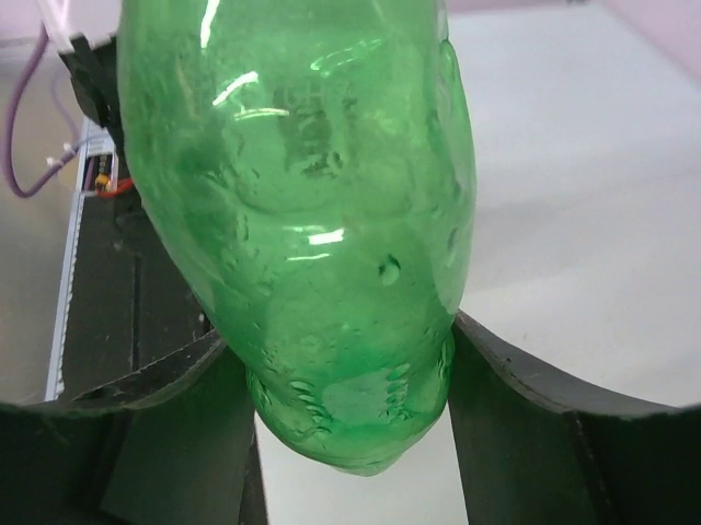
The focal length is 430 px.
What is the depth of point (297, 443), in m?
0.104
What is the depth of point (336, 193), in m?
0.065
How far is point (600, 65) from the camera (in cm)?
66.0
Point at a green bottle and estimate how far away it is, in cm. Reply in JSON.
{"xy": [300, 155], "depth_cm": 6.3}
